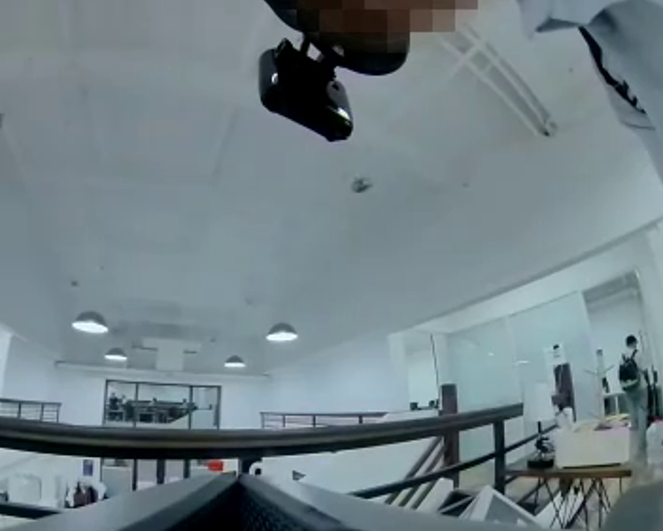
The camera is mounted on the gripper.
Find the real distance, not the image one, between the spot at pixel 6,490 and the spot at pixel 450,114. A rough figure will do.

1078 cm

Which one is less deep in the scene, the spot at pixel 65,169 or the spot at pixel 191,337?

the spot at pixel 65,169

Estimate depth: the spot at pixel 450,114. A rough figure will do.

282 cm

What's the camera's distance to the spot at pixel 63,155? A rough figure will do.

214 cm

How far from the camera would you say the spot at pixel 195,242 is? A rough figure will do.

381 cm

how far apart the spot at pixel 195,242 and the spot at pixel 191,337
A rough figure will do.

312 cm

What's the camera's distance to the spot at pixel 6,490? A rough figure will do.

244 cm

